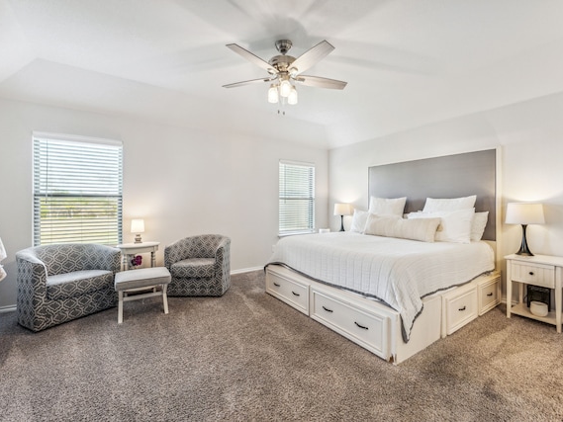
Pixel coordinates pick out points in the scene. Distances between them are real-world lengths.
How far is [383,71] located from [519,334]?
3.04m

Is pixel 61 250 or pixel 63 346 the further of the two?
pixel 61 250

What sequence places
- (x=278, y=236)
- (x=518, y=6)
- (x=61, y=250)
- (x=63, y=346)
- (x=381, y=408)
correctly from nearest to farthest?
(x=381, y=408), (x=518, y=6), (x=63, y=346), (x=61, y=250), (x=278, y=236)

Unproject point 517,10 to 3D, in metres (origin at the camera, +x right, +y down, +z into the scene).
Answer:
(1.83, -1.55, 1.94)

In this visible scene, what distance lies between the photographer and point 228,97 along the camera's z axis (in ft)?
12.5

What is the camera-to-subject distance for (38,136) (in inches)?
134

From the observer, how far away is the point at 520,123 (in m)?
3.00

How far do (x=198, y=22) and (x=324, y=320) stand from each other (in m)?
2.96

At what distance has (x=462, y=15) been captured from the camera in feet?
6.61

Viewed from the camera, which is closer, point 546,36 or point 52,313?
point 546,36

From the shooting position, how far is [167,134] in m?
4.19

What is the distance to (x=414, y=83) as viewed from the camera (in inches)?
126

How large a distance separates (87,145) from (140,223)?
1.25 m

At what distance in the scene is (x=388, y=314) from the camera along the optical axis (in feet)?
6.75

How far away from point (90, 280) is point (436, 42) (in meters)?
4.25

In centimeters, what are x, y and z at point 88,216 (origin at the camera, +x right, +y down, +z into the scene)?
(-260, 8, 373)

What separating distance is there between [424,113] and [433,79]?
0.77 m

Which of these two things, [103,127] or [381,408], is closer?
[381,408]

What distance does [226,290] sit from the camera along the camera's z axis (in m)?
3.75

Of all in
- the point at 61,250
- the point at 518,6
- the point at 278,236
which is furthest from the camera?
the point at 278,236

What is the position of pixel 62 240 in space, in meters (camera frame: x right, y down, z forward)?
(-2.83, 0.39, 3.60)

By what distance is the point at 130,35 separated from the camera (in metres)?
2.44

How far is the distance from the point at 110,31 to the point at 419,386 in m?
3.75
